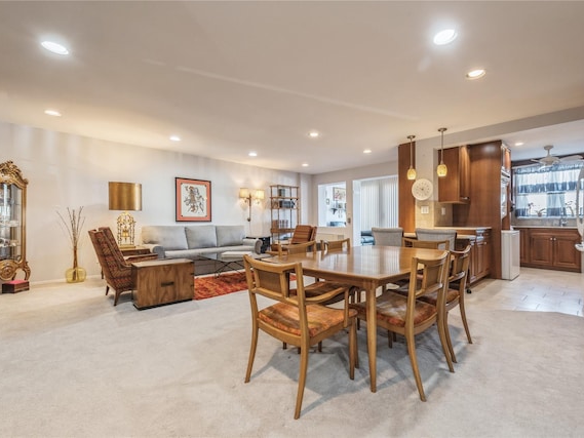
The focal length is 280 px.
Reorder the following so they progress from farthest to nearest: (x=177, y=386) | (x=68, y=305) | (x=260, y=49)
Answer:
(x=68, y=305), (x=260, y=49), (x=177, y=386)

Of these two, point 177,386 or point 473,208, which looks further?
point 473,208

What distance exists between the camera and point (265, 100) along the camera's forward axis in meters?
3.22

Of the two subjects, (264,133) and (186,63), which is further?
(264,133)

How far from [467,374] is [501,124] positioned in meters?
3.72

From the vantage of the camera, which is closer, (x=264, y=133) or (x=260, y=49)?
(x=260, y=49)

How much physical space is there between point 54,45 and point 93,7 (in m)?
0.72

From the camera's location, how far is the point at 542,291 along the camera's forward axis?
369cm

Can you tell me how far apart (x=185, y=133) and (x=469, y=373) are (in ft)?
15.1

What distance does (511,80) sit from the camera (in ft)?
8.67

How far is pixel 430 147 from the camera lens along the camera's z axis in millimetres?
4634

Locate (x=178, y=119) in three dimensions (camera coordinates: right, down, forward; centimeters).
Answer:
(-152, -134, 387)

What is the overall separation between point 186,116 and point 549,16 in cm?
367

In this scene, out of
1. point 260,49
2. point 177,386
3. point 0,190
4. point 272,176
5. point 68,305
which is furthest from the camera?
point 272,176

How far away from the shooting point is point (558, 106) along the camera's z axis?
3.26m

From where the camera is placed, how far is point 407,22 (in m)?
1.88

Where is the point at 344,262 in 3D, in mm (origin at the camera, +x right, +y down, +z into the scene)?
(389, 317, 2047)

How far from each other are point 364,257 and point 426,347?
85 centimetres

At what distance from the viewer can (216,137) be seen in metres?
4.77

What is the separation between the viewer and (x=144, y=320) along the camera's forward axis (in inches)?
116

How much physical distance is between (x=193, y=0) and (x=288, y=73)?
1.04 m

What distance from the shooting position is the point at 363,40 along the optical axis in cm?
210

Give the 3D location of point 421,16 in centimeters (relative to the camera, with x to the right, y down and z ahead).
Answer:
(87, -135, 183)
